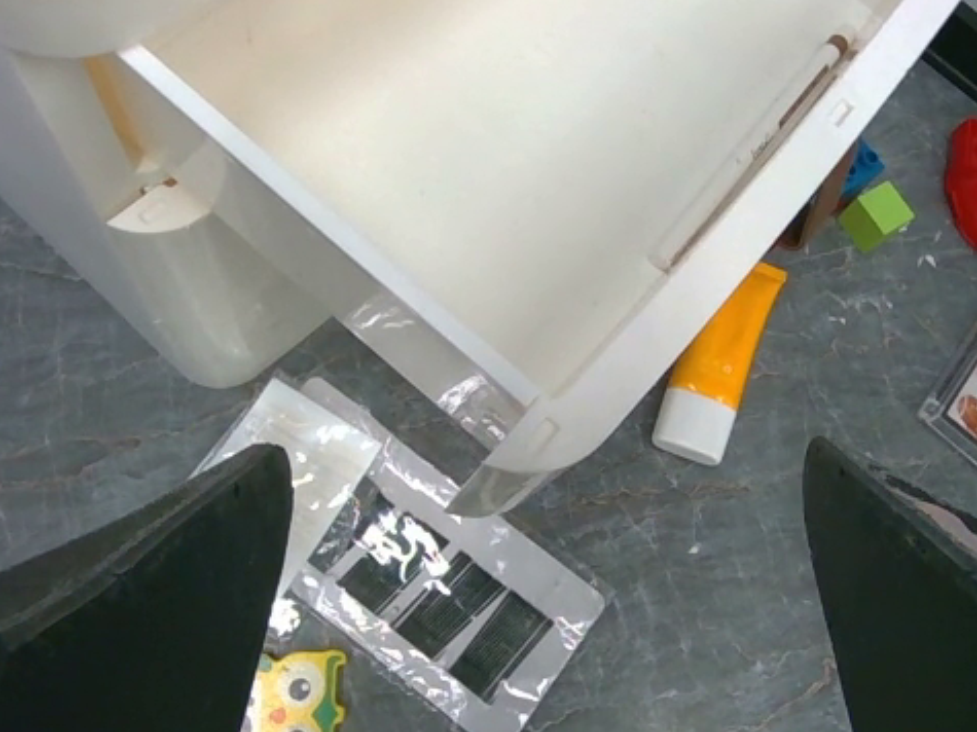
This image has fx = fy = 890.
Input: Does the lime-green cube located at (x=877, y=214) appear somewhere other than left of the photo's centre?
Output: yes
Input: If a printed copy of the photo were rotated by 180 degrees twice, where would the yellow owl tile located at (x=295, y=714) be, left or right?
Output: left
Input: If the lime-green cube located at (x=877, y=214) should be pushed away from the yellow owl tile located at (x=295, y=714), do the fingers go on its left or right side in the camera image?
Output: left
